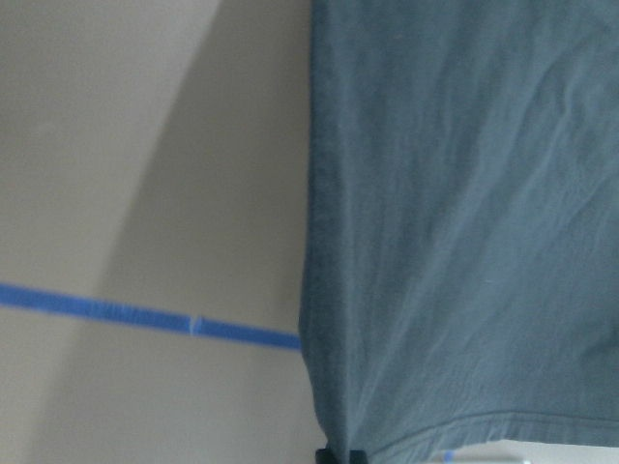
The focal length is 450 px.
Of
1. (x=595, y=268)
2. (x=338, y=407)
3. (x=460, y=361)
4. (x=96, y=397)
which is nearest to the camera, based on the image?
(x=338, y=407)

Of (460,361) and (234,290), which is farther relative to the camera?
(460,361)

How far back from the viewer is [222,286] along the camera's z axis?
254 mm

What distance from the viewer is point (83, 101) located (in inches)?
8.15

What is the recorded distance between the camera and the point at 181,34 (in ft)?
0.731

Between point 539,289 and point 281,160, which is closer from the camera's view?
point 281,160

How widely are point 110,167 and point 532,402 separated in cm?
31.7

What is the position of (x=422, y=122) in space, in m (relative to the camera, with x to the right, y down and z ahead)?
(0.064, -0.064, 0.256)

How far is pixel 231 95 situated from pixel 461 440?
9.91 inches

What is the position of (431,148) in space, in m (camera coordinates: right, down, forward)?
(0.070, -0.050, 0.258)

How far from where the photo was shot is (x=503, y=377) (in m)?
0.310

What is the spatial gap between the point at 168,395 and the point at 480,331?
0.196 meters

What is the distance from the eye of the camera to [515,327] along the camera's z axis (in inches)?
12.38

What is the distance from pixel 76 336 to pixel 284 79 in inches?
6.74

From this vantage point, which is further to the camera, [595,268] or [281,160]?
[595,268]

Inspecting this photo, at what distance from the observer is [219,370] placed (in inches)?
10.20

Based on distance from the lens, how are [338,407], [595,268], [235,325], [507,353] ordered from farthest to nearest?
[595,268] → [507,353] → [235,325] → [338,407]

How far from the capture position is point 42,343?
0.213 m

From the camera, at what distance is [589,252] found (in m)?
0.344

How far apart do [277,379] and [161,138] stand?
0.157m

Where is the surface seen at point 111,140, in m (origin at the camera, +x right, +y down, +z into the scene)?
(-0.095, -0.045, 0.215)

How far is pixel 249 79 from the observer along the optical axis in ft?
0.793

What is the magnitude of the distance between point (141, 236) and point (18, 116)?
0.246 feet
